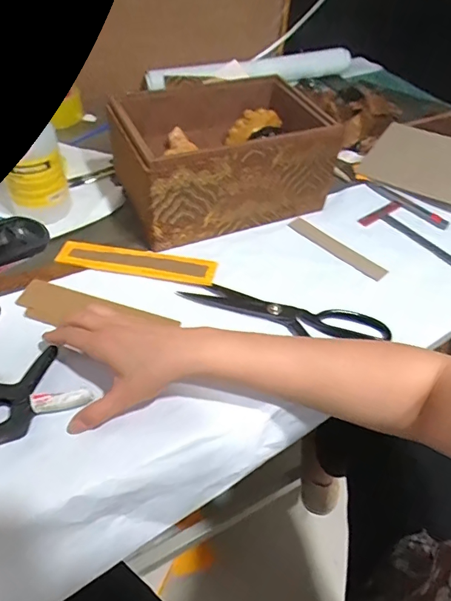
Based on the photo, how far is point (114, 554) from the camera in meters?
0.403

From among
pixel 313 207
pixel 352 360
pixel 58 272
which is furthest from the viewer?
pixel 313 207

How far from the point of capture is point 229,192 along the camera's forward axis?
565mm

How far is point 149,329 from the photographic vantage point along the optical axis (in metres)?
0.409

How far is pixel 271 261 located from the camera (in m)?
0.785

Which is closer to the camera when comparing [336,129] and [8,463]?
[8,463]

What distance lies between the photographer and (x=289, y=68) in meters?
0.998

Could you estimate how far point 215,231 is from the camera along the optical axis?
60.1 cm

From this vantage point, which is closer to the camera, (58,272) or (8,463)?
(8,463)

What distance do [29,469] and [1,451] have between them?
3.3 centimetres

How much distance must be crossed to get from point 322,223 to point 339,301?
0.180 m

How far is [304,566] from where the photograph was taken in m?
0.967

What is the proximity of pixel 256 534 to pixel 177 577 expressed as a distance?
19.3 cm

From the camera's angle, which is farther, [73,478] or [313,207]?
[313,207]

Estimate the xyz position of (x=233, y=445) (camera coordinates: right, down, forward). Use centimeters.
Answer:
(0.8, 14.4, 43.4)

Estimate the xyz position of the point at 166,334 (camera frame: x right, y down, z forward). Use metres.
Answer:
(-0.055, 0.031, 0.406)

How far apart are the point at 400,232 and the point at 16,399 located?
0.540 meters

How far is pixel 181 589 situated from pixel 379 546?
1.733 feet

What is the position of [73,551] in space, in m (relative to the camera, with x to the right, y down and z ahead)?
(-0.133, 0.220, 0.383)

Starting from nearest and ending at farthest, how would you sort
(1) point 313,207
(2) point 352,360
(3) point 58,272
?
(2) point 352,360 < (3) point 58,272 < (1) point 313,207

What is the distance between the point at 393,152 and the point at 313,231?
0.382 m

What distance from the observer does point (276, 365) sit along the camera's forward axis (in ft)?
1.273

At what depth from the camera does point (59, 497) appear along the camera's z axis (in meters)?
0.376
